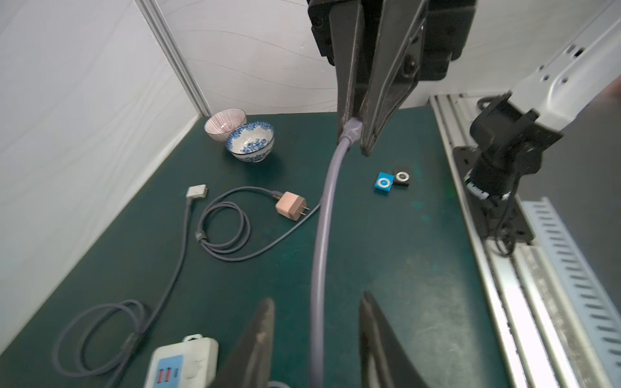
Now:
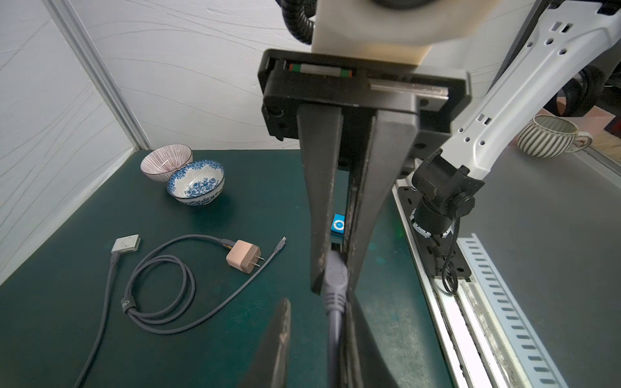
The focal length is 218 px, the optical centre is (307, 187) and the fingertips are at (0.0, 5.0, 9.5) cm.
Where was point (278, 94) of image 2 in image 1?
[317, 3]
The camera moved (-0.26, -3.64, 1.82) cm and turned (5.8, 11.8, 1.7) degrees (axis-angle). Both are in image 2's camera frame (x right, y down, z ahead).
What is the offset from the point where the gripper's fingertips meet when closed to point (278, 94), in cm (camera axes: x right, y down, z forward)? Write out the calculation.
Same point in image 1: (317, 3)
Lens distortion: small, but non-square pixels can throw off triangulation
Depth by eye ≈ 9.6 cm
Right of the camera ≈ -1.3 cm
Down from the camera ≈ -3.8 cm
Offset = (right, down, depth) − fingertips = (-1.3, -3.8, 9.6) − (0.0, 5.0, 9.5) = (-1.3, -8.8, 0.1) cm
Between the fingers? no
